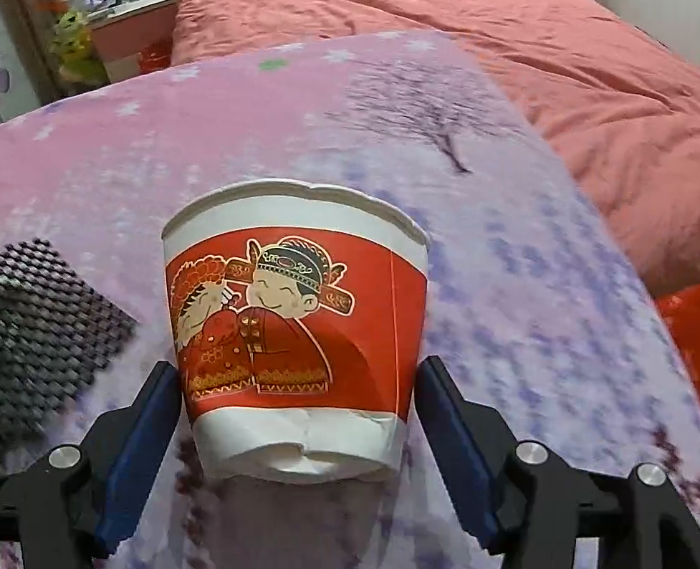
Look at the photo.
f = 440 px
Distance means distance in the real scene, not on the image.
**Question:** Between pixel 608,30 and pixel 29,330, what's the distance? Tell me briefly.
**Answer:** About 1435 millimeters, straight-line.

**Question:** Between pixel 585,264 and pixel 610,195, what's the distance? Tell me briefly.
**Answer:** About 472 millimeters, straight-line.

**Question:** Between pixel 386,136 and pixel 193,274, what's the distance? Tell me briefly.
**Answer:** About 156 millimeters, straight-line.

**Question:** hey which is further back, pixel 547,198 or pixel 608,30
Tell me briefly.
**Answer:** Farther: pixel 608,30

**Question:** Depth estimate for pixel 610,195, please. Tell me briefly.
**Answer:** I'd say 541 millimeters.

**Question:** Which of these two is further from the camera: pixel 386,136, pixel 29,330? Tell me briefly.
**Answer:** pixel 386,136

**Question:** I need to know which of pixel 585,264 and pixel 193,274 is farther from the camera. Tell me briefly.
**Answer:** pixel 585,264

